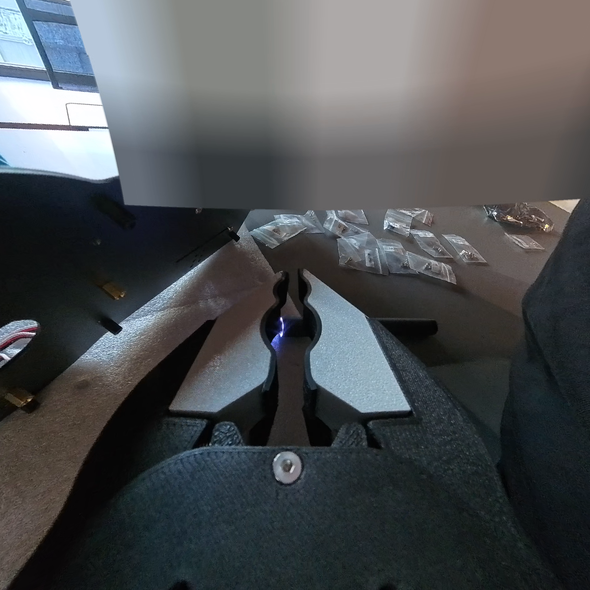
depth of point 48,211 6.9 centimeters
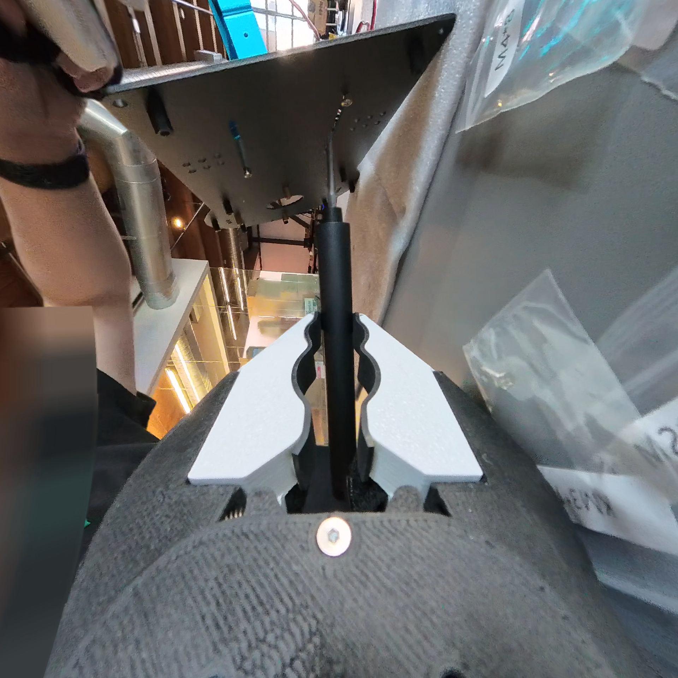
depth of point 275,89 11.2 centimeters
